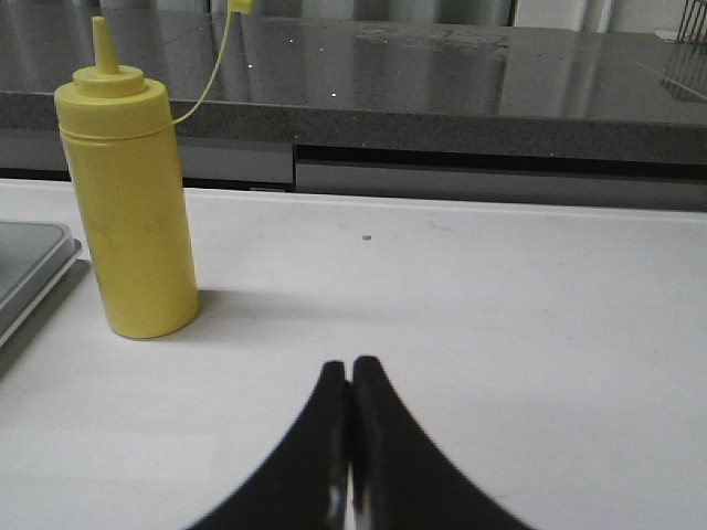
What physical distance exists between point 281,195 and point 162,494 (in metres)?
0.355

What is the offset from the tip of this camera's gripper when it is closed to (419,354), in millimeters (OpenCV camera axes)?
(44, 38, 253)

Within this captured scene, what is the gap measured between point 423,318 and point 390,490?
0.339 m

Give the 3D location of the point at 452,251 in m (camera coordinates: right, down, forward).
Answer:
(0.092, -0.001, 0.492)

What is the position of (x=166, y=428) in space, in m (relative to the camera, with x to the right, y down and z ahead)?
(-0.104, 0.100, 0.310)

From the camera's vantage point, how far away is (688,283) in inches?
17.90

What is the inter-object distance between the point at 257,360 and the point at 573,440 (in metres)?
0.197

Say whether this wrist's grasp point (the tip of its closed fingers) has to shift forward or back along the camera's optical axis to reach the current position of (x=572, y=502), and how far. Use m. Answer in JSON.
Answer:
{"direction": "forward", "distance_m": 0.160}

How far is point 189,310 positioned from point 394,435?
0.323 metres

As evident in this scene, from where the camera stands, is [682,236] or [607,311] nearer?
[607,311]

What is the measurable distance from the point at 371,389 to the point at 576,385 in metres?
0.293

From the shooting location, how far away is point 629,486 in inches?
11.26

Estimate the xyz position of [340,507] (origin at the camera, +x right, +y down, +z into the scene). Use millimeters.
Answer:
(-1, 31, 67)

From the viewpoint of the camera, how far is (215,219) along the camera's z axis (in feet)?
1.743

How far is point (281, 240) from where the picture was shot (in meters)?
0.499

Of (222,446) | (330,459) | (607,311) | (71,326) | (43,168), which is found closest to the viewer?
(330,459)

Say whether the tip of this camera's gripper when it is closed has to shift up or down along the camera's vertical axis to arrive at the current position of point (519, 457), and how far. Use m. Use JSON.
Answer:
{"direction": "down", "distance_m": 0.080}

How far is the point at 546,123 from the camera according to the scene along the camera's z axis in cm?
52.7

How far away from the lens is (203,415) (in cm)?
31.9

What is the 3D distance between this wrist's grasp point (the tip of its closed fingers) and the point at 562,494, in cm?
21.6

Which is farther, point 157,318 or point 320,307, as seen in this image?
point 320,307

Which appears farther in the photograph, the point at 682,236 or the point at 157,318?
the point at 682,236

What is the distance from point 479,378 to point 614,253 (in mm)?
226

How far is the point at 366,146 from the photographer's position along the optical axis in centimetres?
54.9

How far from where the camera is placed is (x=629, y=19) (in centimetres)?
103.0

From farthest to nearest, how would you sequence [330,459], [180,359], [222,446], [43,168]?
[43,168] > [180,359] > [222,446] > [330,459]

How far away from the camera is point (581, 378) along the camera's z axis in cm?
35.5
